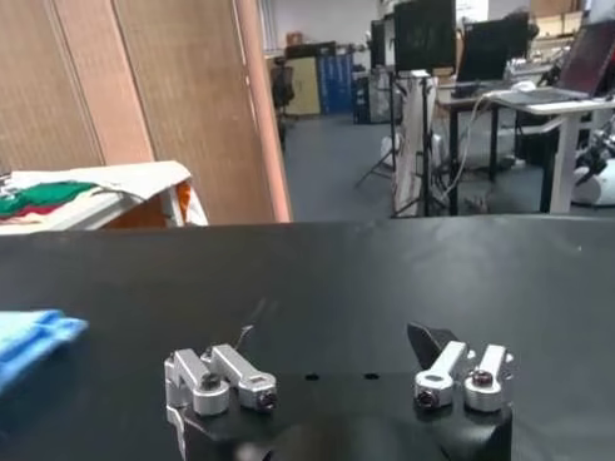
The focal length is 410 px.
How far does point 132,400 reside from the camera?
0.35 metres

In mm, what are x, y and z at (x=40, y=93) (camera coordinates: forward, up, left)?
(2073, 686, 1334)

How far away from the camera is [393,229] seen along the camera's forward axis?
0.60 metres

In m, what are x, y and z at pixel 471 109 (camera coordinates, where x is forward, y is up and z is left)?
(2.031, 0.598, -0.813)

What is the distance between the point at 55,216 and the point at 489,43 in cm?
303.5

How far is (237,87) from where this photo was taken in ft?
6.38

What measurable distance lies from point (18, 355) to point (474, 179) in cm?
330.4

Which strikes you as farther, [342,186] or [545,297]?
[342,186]

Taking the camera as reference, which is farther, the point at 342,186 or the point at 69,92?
the point at 342,186

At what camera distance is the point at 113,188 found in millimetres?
1060

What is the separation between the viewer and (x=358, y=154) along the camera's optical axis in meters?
4.39

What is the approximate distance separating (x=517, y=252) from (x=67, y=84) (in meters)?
2.30

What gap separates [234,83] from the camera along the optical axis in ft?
6.35

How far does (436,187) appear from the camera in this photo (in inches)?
94.09

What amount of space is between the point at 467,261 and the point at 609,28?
1463 millimetres

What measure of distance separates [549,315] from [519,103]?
4.477ft

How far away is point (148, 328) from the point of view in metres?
0.45

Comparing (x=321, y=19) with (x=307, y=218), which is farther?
(x=321, y=19)

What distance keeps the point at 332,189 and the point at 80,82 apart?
6.512 feet

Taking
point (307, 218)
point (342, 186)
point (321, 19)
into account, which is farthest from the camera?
point (321, 19)

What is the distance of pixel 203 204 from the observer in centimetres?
207.2

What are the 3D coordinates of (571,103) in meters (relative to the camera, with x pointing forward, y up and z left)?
(1.384, 0.432, -0.899)

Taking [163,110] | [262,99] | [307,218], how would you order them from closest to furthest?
[262,99], [163,110], [307,218]
